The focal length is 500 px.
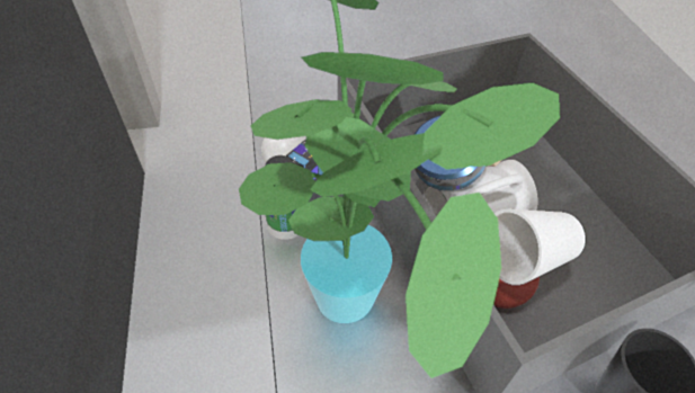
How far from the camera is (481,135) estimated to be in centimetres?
25.9

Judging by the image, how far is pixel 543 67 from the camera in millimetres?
677

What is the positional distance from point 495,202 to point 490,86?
26.1cm

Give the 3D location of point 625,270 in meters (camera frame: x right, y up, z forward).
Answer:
(0.336, -0.090, 0.576)

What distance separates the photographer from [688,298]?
1.638 feet

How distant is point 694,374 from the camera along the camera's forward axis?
41.6 cm

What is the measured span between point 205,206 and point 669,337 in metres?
1.227

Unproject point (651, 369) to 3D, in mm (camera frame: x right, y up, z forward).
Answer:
(294, -168, 463)

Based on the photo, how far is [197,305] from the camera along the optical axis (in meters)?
1.249

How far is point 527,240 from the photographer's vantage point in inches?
19.92

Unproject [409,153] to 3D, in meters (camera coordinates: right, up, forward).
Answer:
(0.034, 0.024, 0.269)

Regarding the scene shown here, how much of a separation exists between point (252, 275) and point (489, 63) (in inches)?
33.35

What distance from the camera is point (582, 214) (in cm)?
63.0

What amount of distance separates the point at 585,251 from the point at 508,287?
165 millimetres

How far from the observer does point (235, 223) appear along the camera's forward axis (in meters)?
1.406

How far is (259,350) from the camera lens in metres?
1.179
